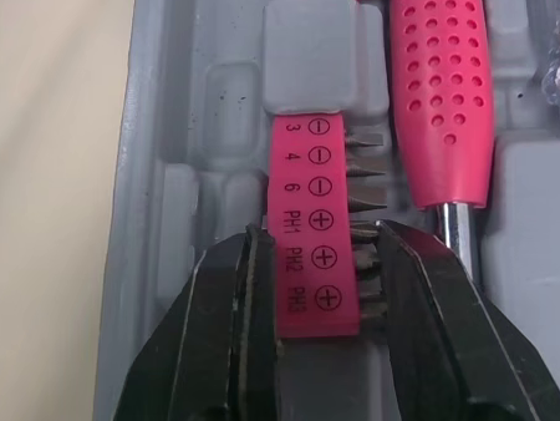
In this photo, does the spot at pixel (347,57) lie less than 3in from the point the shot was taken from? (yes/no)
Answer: no
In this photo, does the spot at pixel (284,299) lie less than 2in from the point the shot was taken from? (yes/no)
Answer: no
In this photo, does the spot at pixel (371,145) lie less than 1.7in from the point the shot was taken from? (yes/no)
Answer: no
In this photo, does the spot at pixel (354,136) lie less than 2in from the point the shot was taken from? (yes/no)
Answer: no
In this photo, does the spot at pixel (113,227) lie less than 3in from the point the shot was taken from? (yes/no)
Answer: no
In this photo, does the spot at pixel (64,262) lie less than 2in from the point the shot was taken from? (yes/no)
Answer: no
